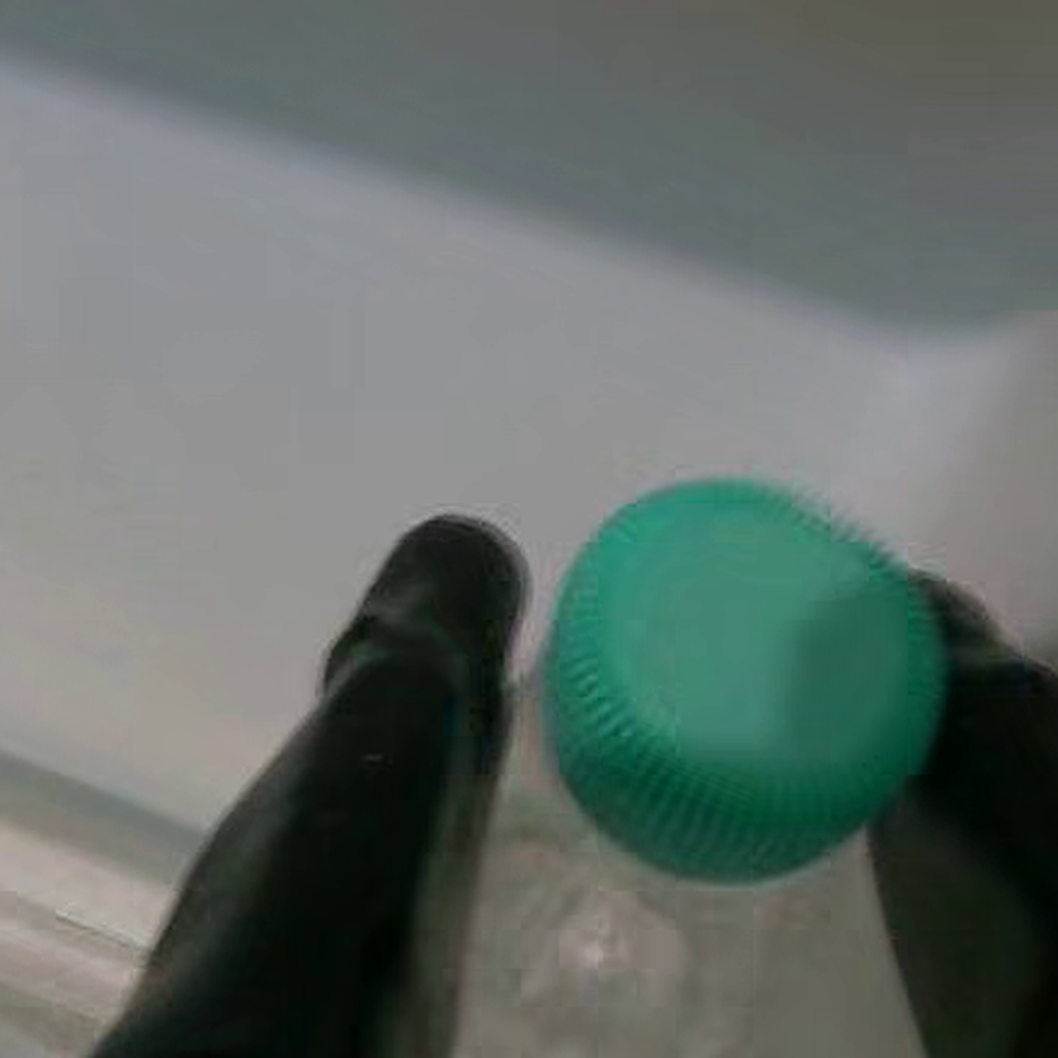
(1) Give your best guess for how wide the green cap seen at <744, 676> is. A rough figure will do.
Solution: That'd be about 3 cm.
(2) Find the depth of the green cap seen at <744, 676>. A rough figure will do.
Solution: It's roughly 8 cm from the lens.
